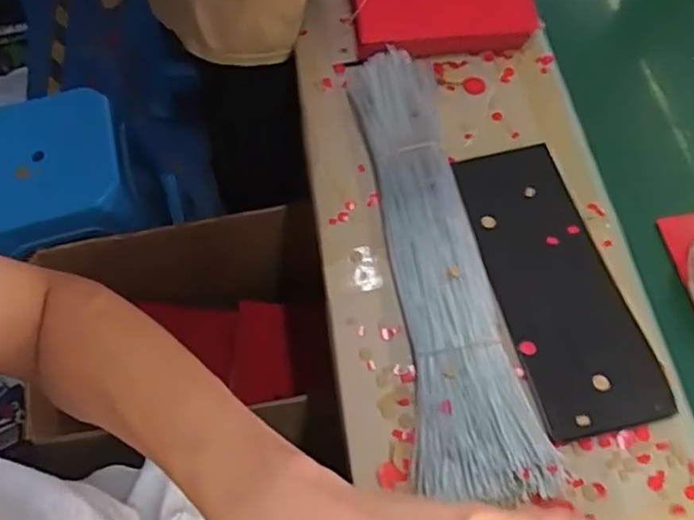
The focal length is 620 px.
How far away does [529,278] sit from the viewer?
0.692 metres

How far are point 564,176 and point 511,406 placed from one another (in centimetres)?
29.1

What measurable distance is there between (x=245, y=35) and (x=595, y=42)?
73.1cm

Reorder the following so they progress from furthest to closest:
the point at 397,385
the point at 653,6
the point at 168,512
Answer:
1. the point at 653,6
2. the point at 397,385
3. the point at 168,512

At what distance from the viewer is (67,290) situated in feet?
1.163

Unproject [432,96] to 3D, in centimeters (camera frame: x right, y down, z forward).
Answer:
(10.5, -20.4, 77.4)

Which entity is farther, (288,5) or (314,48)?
(314,48)

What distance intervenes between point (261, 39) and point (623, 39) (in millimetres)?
707

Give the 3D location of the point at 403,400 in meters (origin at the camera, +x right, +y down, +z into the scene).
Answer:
(0.057, 0.144, 0.642)

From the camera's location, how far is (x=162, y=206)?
75.36 inches

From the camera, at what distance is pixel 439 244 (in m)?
0.679

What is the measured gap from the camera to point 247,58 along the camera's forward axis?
852mm

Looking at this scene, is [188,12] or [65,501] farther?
[188,12]

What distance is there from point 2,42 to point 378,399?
6.897 feet

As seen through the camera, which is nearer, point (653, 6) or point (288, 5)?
point (288, 5)

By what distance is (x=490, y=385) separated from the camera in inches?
23.92

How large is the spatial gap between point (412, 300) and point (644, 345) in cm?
24.3

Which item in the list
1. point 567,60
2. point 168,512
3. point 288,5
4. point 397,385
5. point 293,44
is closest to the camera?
point 168,512

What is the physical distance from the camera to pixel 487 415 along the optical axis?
0.600 m

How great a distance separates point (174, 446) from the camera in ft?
0.862

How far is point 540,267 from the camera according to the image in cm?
69.6

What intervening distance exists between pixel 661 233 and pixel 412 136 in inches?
11.97

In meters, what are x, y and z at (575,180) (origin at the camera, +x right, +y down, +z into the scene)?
(0.266, -0.094, 0.738)
